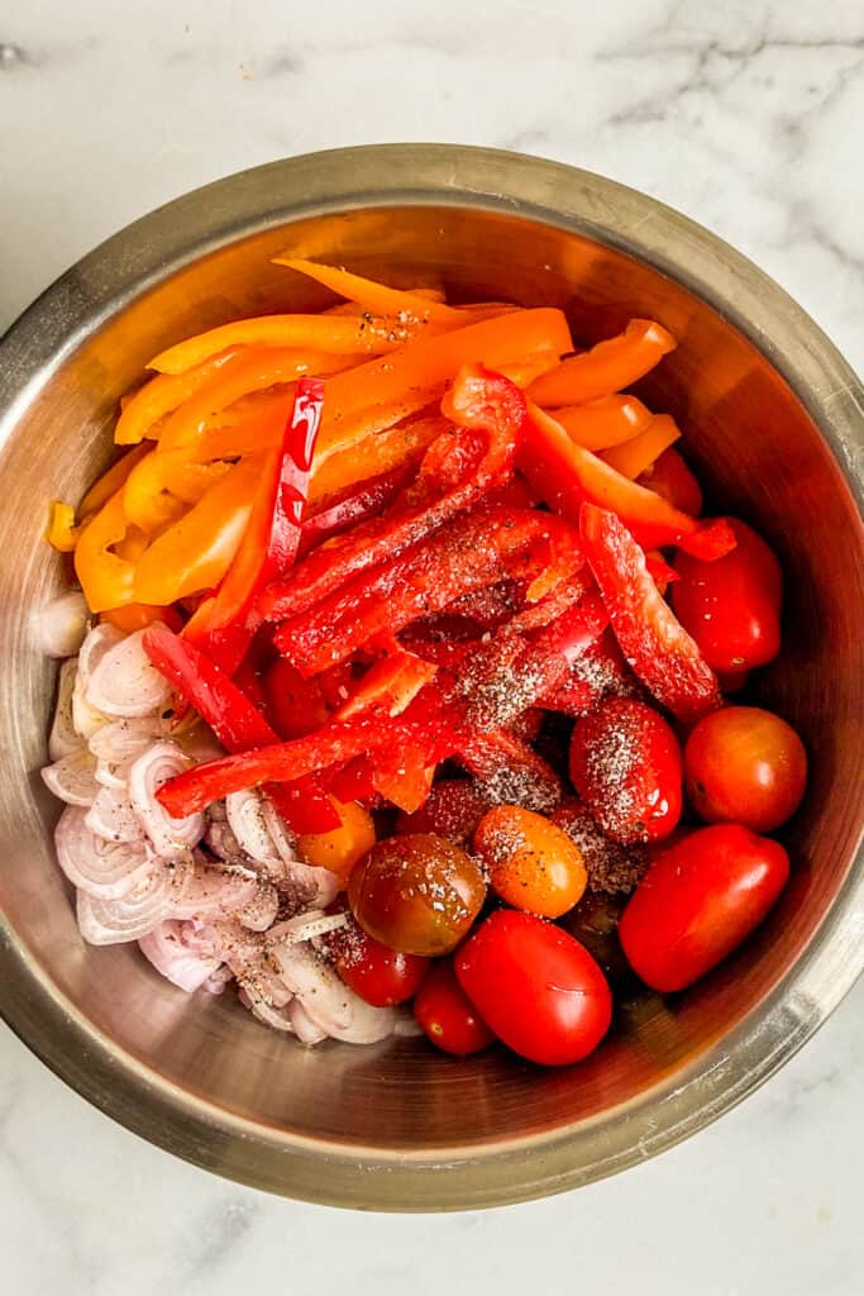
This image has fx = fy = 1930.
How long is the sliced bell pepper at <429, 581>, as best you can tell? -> 3.1 in
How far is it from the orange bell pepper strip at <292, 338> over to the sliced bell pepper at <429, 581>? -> 2.8 in
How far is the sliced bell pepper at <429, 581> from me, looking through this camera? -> 19.0 in
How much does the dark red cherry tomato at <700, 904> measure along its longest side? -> 1.8 in
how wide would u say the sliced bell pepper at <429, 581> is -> 0.7 in
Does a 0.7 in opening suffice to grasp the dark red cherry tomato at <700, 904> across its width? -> Nope
